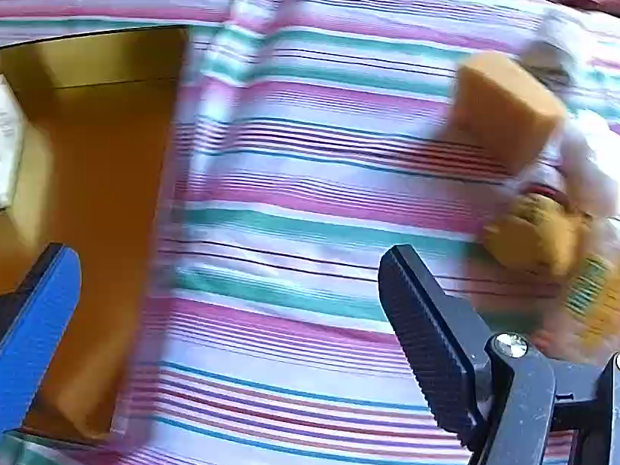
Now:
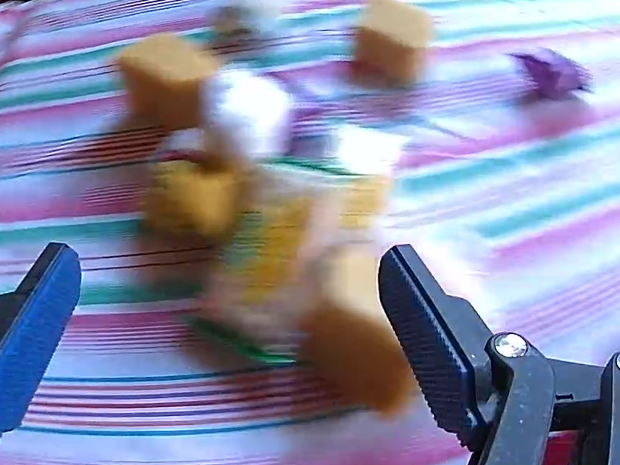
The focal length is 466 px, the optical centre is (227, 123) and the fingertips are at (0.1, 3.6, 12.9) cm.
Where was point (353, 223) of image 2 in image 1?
out of view
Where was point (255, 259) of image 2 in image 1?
[590, 306]
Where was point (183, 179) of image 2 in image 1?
[551, 217]
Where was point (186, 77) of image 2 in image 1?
[544, 112]
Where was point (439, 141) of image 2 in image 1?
out of view
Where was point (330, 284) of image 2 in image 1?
out of view
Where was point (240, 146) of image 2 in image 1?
[605, 199]
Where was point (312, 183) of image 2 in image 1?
out of view
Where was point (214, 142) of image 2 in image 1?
[577, 186]
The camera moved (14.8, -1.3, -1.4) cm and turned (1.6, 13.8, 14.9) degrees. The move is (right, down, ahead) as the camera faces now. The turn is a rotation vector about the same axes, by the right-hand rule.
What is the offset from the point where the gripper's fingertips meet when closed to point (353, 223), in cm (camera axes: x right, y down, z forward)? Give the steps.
Same point in image 1: out of view, so can't triangulate
Estimated depth ≈ 24.2 cm
Right of the camera ≈ 6.8 cm
Down from the camera ≈ 5.4 cm
From the fingertips = (right, down, depth) - fingertips = (6.8, 5.4, 24.2) - (0.1, 3.6, 12.9) = (6.7, 1.8, 11.3) cm
Would the fingertips close on that exact spot? no
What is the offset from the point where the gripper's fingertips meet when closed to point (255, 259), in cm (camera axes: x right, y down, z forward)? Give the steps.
Same point in image 1: (590, 306)
Lens distortion: too large to triangulate
Estimated depth ≈ 22.5 cm
Right of the camera ≈ 1.4 cm
Down from the camera ≈ 6.8 cm
From the fingertips = (right, down, depth) - fingertips = (1.4, 6.8, 22.5) - (0.1, 3.6, 12.9) = (1.3, 3.2, 9.6) cm
Would the fingertips close on that exact spot? no
